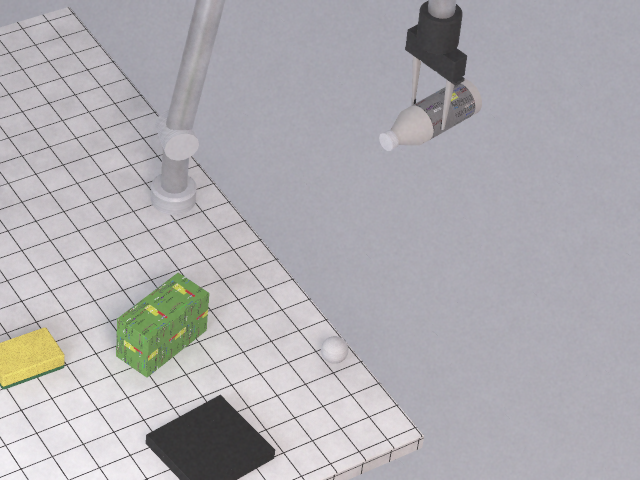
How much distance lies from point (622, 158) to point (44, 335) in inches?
82.98

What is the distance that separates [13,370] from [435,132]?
0.782m

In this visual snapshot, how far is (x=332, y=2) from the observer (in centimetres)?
516.8

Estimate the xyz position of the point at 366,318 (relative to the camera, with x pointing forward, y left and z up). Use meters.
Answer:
(4.415, -0.096, -0.161)

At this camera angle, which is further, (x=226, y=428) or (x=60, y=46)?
(x=60, y=46)

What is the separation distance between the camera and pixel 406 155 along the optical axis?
4.791m

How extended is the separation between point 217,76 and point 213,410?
2.024 m

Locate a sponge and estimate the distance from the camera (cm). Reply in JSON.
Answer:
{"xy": [29, 358], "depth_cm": 303.1}

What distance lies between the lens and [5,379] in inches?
118.43

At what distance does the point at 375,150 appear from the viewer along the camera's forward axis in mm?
4794

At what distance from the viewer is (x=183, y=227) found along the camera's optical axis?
3.292 m

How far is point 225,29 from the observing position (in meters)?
5.056

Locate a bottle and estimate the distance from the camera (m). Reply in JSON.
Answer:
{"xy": [431, 115], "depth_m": 3.343}

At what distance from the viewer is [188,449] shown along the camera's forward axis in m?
2.947

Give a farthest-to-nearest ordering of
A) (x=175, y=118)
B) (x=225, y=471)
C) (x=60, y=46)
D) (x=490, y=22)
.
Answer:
1. (x=490, y=22)
2. (x=60, y=46)
3. (x=175, y=118)
4. (x=225, y=471)

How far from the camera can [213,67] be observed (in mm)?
4951

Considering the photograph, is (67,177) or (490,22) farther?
(490,22)

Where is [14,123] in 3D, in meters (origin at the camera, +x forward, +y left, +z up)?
(3.429, 0.488, 0.186)

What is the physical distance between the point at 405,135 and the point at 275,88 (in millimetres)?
1616
